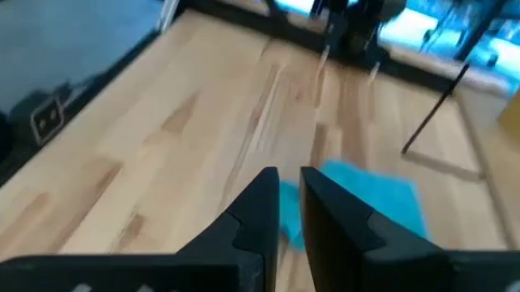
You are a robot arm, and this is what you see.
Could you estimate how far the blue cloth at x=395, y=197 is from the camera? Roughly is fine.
18in

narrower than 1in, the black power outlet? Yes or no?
no

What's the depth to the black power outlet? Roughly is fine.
16in

